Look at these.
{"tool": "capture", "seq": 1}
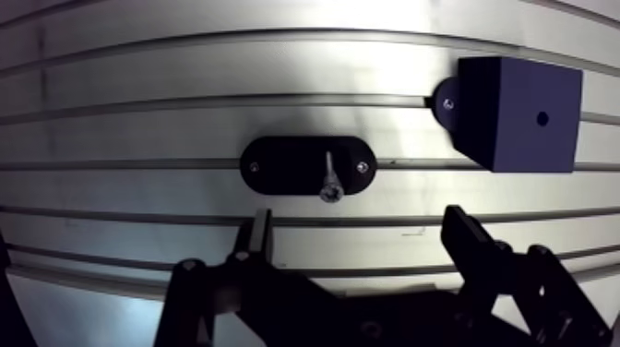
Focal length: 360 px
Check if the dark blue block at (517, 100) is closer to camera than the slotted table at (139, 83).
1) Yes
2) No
1
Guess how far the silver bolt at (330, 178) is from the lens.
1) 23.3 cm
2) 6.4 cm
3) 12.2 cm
1
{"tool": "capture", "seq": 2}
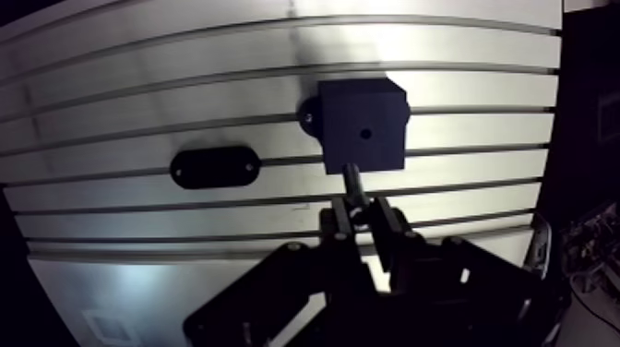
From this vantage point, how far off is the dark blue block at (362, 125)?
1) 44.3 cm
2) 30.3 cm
2
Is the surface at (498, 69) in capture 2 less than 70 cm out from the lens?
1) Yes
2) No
1
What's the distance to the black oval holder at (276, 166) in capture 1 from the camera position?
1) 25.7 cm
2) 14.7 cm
1
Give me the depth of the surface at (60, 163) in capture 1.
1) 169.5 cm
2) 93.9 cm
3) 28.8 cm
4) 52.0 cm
3
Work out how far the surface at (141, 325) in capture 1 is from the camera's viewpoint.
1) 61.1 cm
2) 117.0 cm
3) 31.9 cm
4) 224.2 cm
3
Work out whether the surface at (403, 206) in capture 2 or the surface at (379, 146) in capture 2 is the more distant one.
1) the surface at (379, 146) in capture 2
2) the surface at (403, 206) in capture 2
2
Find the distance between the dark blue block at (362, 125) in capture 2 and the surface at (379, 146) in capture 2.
2.6 cm.
